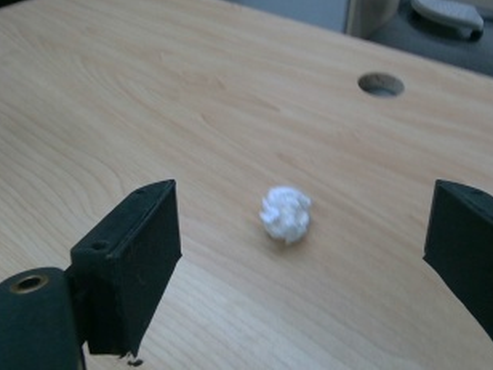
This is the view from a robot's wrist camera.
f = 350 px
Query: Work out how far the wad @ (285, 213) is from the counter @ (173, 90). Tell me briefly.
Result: Estimated: 21.7 cm.
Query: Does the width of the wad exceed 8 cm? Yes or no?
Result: No
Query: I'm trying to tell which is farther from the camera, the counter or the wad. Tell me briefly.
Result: The counter, I'd say.
